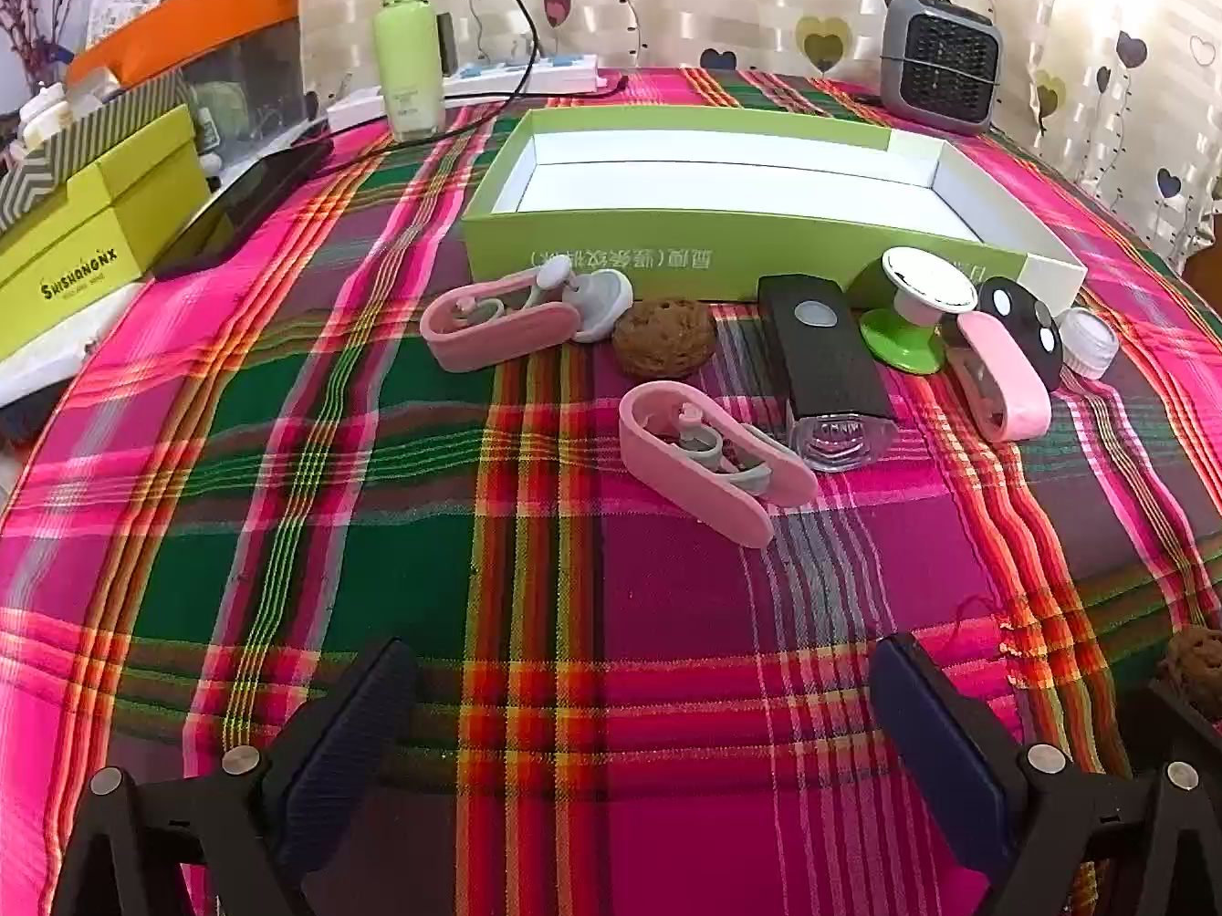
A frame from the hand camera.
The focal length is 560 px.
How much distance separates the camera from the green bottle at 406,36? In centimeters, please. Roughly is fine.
27 centimeters.
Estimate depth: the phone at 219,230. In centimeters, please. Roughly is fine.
25 centimeters.
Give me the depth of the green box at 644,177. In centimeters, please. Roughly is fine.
26 centimeters.
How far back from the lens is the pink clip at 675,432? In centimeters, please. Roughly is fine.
14 centimeters.
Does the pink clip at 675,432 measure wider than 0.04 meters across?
Nope.
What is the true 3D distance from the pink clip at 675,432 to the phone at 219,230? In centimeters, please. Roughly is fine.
32 centimeters.
